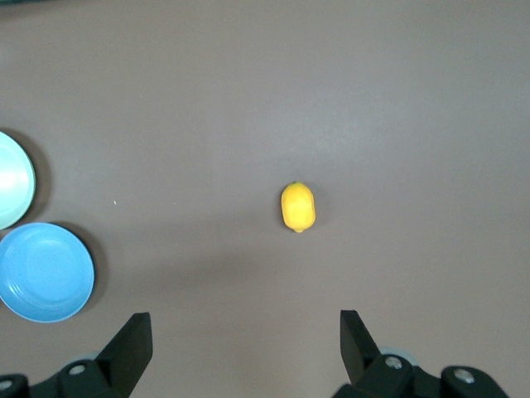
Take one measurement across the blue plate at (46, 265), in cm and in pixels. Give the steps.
Actual size ≈ 19.6 cm
Edges: (47, 224), (47, 322)
Size in the image = 322 − 224 = 98 px
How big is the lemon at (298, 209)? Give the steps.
Actual size ≈ 8.9 cm
Edges: (295, 182), (301, 231)
Size in the image = √((301 − 295)² + (231 − 182)²) = 49 px
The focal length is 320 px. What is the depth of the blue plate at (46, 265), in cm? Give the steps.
Distance = focal length × actual size / size in the image = 320 × 19.6 / 98 = 64.0 cm
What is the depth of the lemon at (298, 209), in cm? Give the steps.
Distance = focal length × actual size / size in the image = 320 × 8.9 / 49 = 58.1 cm
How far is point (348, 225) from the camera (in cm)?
61.8
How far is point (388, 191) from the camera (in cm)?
61.0
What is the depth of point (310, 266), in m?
0.628
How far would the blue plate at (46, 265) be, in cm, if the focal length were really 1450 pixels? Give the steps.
Distance = focal length × actual size / size in the image = 1450 × 19.6 / 98 = 290.0 cm
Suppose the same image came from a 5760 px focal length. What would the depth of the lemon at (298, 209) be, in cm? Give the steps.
Distance = focal length × actual size / size in the image = 5760 × 8.9 / 49 = 1046.2 cm
